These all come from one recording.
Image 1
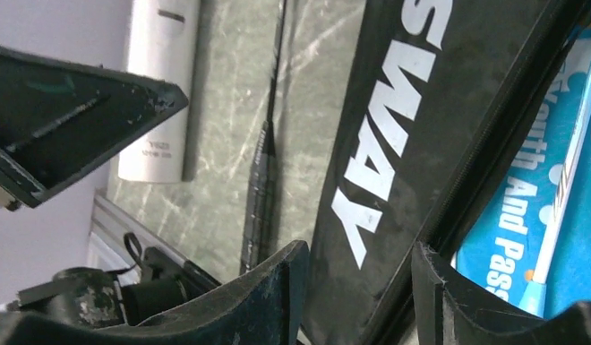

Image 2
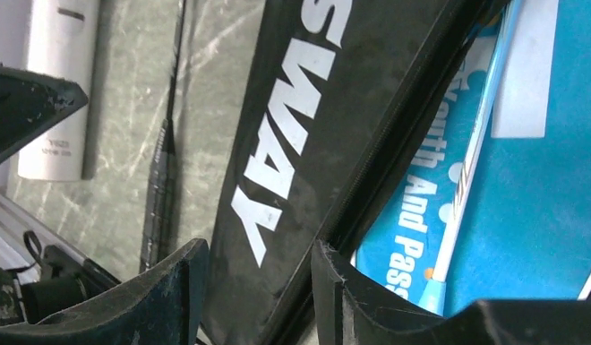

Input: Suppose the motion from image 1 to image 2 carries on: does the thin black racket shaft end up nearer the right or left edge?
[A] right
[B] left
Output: B
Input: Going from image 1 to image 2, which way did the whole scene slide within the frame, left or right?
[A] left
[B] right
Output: A
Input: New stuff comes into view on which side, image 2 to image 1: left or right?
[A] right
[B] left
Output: B
